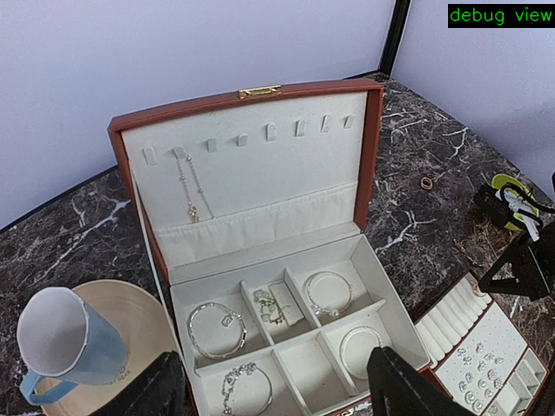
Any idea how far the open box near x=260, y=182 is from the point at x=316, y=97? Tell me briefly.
Best guess: 9.3 cm.
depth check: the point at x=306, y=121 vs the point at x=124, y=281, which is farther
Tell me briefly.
My answer is the point at x=124, y=281.
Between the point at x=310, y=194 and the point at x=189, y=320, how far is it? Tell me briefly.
Estimated: 19.4 cm.
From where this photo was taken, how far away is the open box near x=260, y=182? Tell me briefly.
Its depth is about 27.6 cm.
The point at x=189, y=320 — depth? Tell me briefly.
31.4 cm, roughly.
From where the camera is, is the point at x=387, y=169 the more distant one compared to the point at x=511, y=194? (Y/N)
Y.
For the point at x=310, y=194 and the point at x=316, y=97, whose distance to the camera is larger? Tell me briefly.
I'd go with the point at x=310, y=194.
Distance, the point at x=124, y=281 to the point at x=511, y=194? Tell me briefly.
About 48.4 cm apart.
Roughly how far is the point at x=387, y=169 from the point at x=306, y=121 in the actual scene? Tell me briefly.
Best guess: 29.7 cm.
